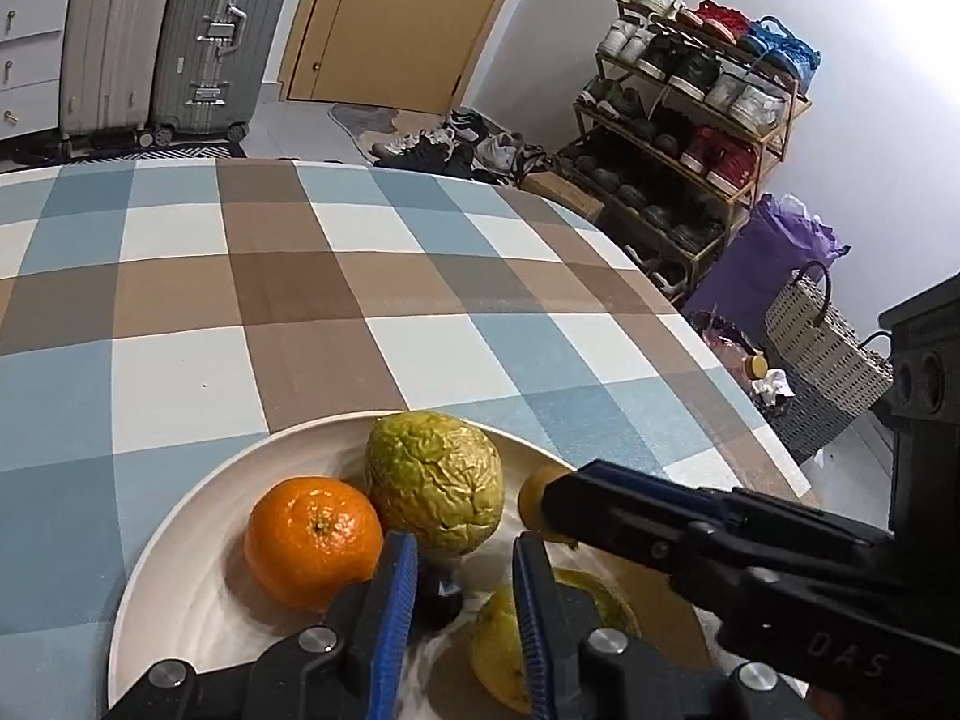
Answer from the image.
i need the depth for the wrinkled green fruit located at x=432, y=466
17 cm
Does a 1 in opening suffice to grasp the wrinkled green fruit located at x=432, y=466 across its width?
no
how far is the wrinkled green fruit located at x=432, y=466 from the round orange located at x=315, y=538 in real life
5 cm
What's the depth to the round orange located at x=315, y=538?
15 cm
